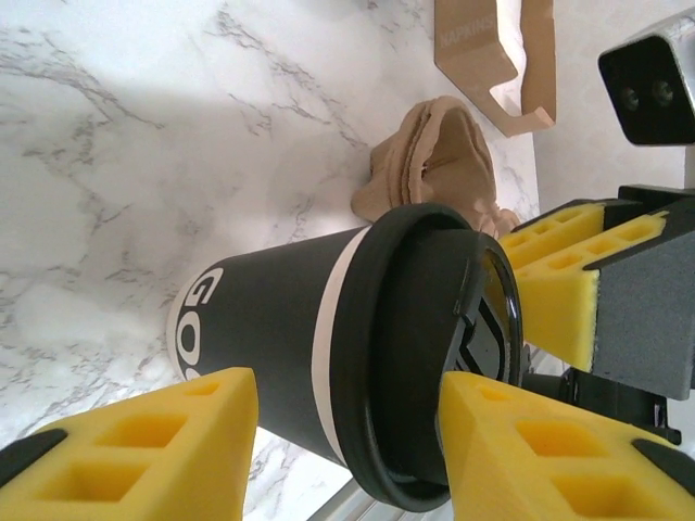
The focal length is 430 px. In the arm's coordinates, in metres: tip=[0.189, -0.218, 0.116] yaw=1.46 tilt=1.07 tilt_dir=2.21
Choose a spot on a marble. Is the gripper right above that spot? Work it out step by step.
Marble: at (181, 135)
Where the gripper would land: (350, 391)
Error right in the picture ~ 0.017 m (measured in the arm's xy plane; from this camera angle, the point appears left of the landing spot)
Error up in the picture ~ 0.092 m
Picture right, in the arm's axes = (cos(yaw), sin(yaw)) = (cos(1.46), sin(1.46)) = (0.111, 0.994)
Picture up, in the arm's axes = (-sin(yaw), cos(yaw)) = (-0.994, 0.111)
Move = error right * picture right + error up * picture up = 0.017 * (0.111, 0.994) + 0.092 * (-0.994, 0.111) = (-0.090, 0.027) m
New position = tip + move = (0.189, -0.218) + (-0.090, 0.027) = (0.099, -0.191) m
Length of the move = sqrt((-0.090)**2 + 0.027**2) = 0.094 m
Lined up (within 0.02 m)? 0.094 >= 0.02, so no
